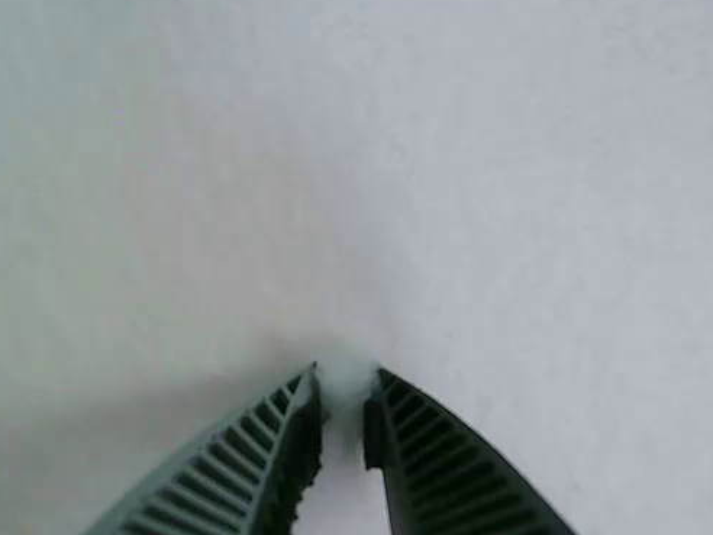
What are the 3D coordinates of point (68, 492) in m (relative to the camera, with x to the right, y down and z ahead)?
(-0.065, 0.051, 0.148)

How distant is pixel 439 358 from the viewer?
0.15m

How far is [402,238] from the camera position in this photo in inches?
6.07

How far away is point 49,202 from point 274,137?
5.2 cm

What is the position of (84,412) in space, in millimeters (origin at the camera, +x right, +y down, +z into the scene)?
(-61, 33, 149)

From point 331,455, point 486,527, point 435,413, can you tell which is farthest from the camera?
point 331,455

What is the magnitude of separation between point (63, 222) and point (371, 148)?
0.236 ft

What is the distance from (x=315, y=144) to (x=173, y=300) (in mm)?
49

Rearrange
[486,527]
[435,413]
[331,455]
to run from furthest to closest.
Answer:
[331,455]
[435,413]
[486,527]

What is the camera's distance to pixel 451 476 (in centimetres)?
9.9

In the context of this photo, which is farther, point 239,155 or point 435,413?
point 239,155

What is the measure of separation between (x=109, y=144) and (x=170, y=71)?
0.070 feet

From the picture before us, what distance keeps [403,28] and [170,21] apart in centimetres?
5.3

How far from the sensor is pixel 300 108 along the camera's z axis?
15.2 centimetres

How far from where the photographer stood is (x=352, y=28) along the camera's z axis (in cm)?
15.3

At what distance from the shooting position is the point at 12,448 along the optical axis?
14.8cm

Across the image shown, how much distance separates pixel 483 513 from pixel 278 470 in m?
0.03

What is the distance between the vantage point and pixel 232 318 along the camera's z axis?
5.95 inches

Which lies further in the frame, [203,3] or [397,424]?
[203,3]

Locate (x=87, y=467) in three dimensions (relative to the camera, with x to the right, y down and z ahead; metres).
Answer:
(-0.061, 0.045, 0.149)

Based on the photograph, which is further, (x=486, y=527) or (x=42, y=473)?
(x=42, y=473)

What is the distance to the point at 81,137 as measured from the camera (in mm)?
148

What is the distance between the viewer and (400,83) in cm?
15.4
